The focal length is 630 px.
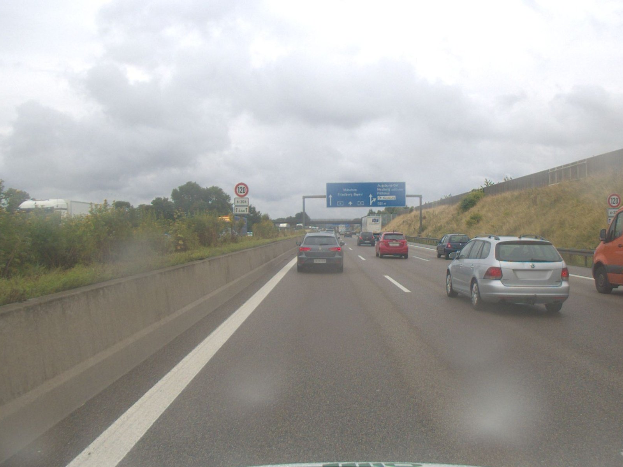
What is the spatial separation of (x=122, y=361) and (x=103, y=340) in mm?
372

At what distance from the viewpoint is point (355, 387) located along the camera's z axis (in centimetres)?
621

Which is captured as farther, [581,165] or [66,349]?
[581,165]

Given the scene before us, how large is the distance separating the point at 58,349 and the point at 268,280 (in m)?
14.3

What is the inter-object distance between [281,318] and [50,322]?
6213 mm

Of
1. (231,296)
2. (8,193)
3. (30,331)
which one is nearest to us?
(30,331)

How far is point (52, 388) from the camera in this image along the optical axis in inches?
196

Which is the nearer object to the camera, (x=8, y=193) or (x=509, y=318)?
(x=8, y=193)

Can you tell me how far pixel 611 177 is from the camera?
2042 inches

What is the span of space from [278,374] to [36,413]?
271cm

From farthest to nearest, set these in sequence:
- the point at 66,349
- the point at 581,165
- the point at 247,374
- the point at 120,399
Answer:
1. the point at 581,165
2. the point at 247,374
3. the point at 120,399
4. the point at 66,349

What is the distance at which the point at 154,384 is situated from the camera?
6269 millimetres

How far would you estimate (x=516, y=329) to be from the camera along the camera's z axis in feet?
33.0

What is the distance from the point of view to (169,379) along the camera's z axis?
6.55 m

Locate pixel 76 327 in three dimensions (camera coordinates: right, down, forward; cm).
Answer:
(-207, 79, 565)

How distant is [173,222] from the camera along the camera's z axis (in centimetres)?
1789

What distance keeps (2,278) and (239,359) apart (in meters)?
2.84

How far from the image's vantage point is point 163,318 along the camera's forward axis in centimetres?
839

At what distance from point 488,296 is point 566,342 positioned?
3185 millimetres

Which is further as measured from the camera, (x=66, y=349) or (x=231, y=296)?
(x=231, y=296)

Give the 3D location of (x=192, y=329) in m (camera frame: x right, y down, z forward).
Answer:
(-1.81, 1.39, 9.66)

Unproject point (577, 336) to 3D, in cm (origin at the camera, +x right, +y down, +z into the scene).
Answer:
(417, 153, 970)

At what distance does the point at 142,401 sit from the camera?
18.4 ft
